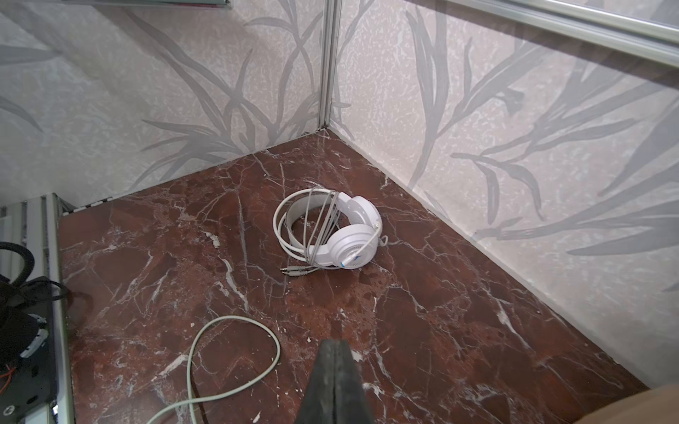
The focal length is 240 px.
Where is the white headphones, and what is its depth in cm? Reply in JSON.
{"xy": [347, 249], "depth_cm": 41.5}
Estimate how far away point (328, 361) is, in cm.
7.8
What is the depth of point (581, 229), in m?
0.42
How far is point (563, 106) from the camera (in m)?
0.39
